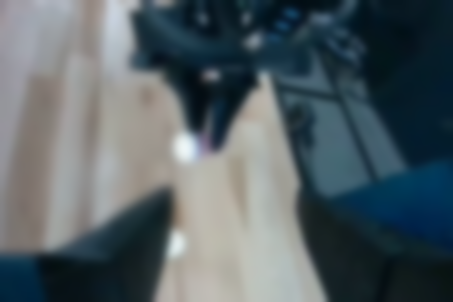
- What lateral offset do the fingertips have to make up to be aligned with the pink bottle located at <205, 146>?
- Maybe 0.9 in to the left.
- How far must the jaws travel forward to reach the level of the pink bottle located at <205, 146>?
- The pink bottle located at <205, 146>: 6.7 in.
